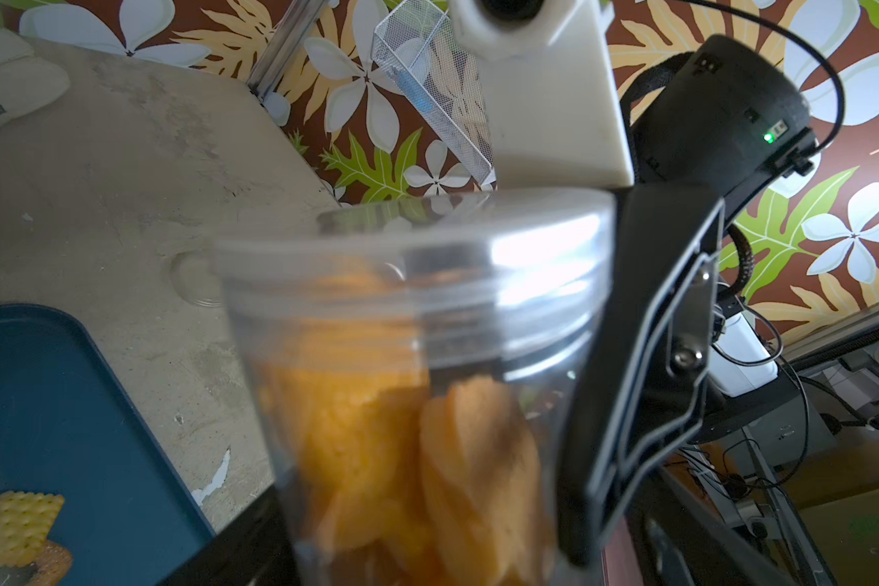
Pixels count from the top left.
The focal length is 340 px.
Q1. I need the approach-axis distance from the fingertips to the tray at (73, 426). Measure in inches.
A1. Roughly 5.1 inches.

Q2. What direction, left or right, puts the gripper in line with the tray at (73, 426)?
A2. Left.

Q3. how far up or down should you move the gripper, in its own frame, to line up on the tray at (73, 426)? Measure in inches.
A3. 5.1 inches down.

